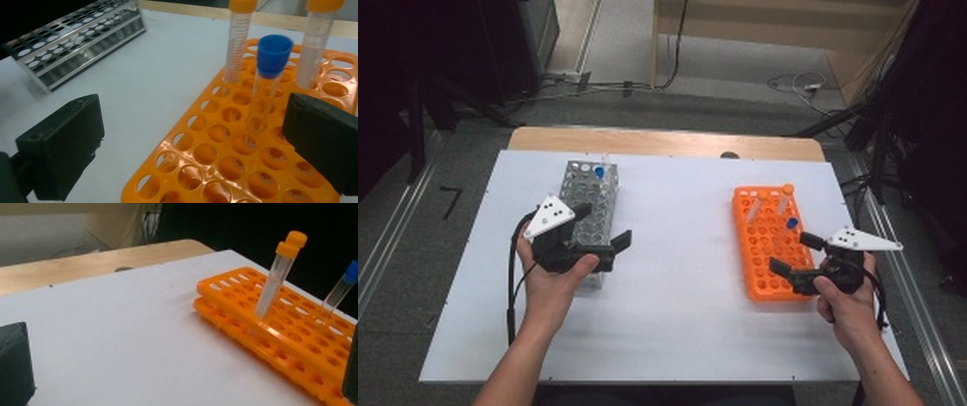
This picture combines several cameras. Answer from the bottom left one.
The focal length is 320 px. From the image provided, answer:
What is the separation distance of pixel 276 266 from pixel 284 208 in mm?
979

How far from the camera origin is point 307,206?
1163 millimetres

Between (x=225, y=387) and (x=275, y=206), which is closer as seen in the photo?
(x=225, y=387)

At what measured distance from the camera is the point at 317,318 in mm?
405

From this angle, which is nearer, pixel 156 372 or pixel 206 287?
pixel 156 372

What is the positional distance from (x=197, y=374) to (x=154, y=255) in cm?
32.9

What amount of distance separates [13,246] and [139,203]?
0.817m

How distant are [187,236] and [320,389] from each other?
51.34 inches

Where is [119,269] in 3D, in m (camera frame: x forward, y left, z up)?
(0.530, 0.100, 0.057)

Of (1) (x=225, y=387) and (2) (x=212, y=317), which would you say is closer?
(1) (x=225, y=387)

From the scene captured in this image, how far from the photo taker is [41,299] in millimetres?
376

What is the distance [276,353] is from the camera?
36.4 centimetres

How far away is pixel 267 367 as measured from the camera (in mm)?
376

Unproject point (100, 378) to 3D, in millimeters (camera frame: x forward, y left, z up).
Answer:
(295, 75, -71)

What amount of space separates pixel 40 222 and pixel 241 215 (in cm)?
156.4

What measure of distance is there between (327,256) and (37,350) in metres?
1.068

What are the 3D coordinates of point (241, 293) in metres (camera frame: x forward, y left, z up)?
(0.420, -0.079, 0.013)

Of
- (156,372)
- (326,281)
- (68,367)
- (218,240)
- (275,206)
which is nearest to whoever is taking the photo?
(68,367)

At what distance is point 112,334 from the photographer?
0.355m

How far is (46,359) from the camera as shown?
29.6 cm

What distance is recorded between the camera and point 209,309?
0.413 meters

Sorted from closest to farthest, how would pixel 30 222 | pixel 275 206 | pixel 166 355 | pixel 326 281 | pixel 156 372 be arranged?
pixel 156 372 < pixel 166 355 < pixel 326 281 < pixel 275 206 < pixel 30 222

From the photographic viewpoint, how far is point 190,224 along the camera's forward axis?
1539mm
